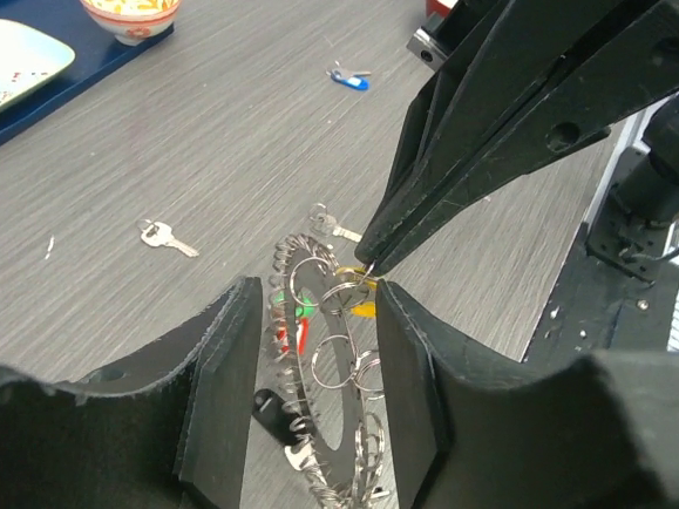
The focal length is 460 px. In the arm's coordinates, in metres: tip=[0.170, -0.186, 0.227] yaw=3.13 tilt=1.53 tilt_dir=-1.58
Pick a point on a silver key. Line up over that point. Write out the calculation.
Silver key: at (158, 233)
Spot straight below the gripper: (284, 441)
Error right in the image: about -0.120 m
Error up in the image: about 0.168 m
Image right, in the arm's axes = (cos(yaw), sin(yaw)) = (cos(3.13), sin(3.13)) = (-1.000, 0.012)
Image up, in the arm's axes = (-sin(yaw), cos(yaw)) = (-0.012, -1.000)
Move = error right * image right + error up * image up = -0.120 * (-1.000, 0.012) + 0.168 * (-0.012, -1.000) = (0.118, -0.169) m
Target = tip + move = (0.170, -0.186) + (0.118, -0.169) = (0.288, -0.355) m
Length of the move = sqrt(0.118^2 + (-0.169)^2) = 0.206 m
Lined up to begin with (within 0.02 m)? 0.206 >= 0.02, so no
